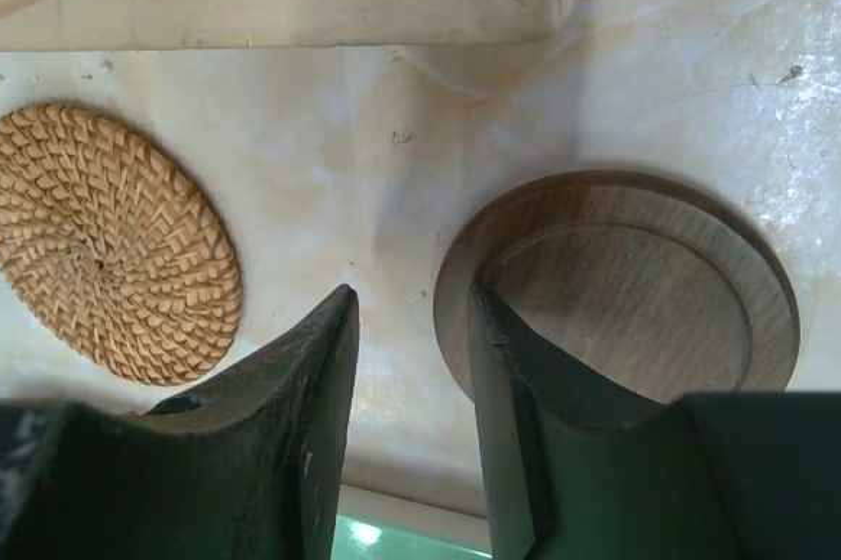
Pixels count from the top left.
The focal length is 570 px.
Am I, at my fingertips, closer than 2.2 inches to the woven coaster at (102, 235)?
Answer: No.
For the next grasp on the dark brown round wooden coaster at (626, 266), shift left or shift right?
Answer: Right.
